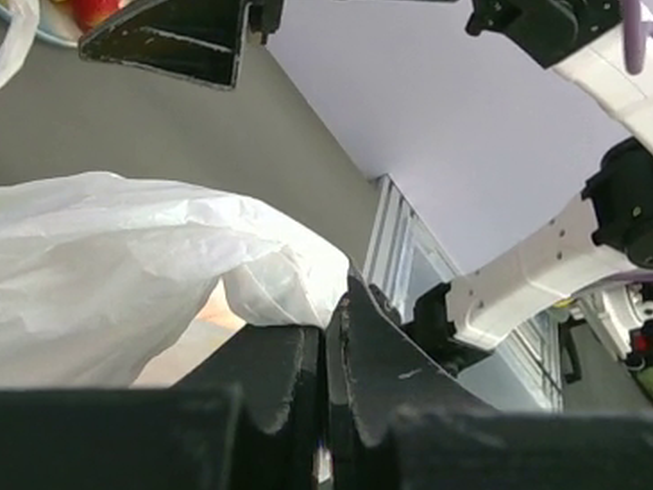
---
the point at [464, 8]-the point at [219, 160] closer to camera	The point at [219, 160]
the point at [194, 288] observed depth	5.0 in
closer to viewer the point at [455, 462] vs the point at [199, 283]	The point at [455, 462]
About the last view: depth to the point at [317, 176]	34.2 in
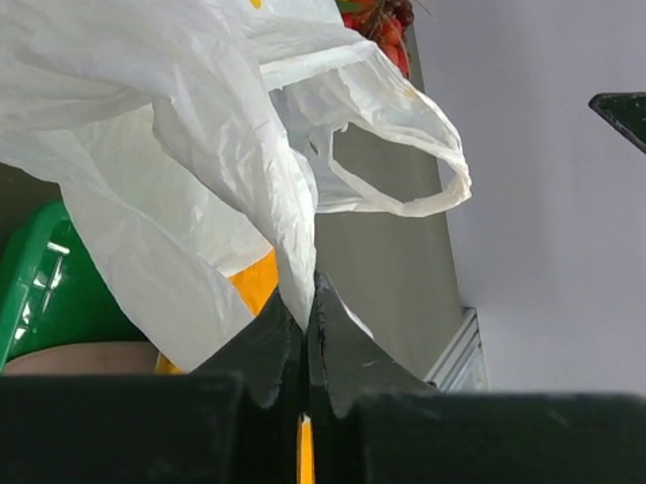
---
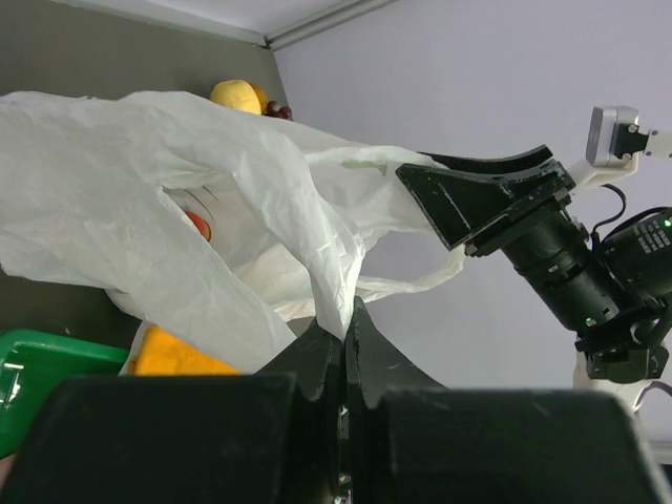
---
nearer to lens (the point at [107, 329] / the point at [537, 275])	The point at [537, 275]
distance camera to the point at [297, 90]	33.9 in
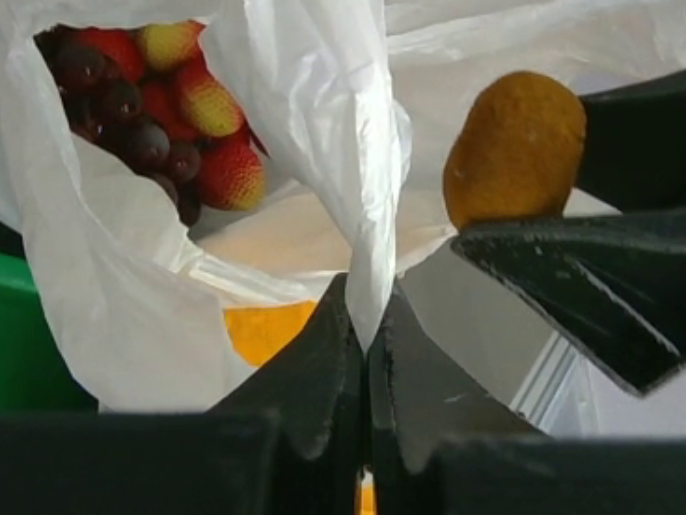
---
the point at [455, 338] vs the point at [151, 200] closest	The point at [151, 200]
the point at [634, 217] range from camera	8.4 in
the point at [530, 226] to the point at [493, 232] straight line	0.5 in
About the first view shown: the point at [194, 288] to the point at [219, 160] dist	23.7 in
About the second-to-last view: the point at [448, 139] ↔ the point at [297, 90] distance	13.0 in
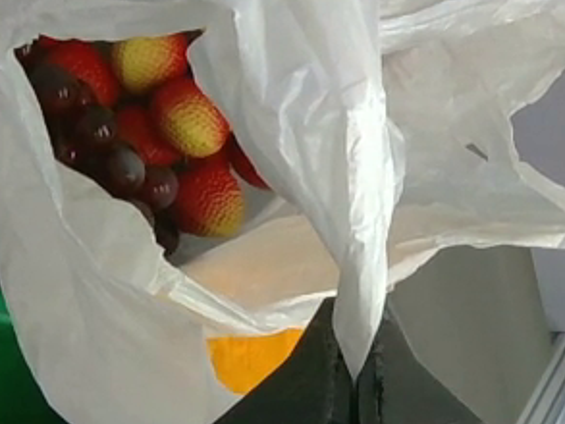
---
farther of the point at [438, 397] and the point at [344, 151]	The point at [344, 151]
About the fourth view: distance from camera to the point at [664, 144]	10.5 in
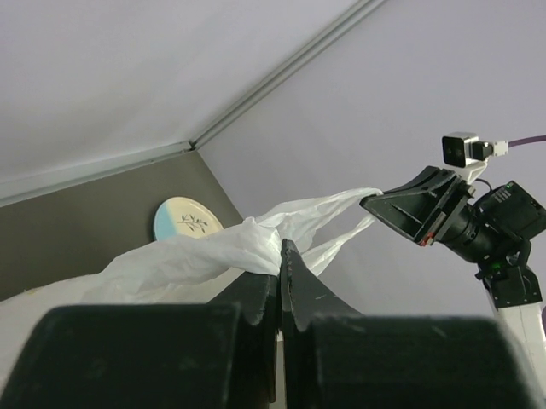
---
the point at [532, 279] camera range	17.3 in
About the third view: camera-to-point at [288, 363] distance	3.4 in
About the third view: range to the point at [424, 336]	37.3 in
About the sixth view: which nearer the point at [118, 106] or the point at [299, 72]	The point at [118, 106]
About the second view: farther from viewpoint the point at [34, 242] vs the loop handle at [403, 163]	The loop handle at [403, 163]
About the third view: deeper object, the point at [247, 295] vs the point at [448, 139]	The point at [448, 139]
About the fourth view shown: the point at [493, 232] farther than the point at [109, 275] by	1.5 in
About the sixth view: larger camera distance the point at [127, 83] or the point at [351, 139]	The point at [351, 139]
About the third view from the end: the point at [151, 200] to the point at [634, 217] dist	6.9 in
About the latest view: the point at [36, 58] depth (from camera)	11.6 in
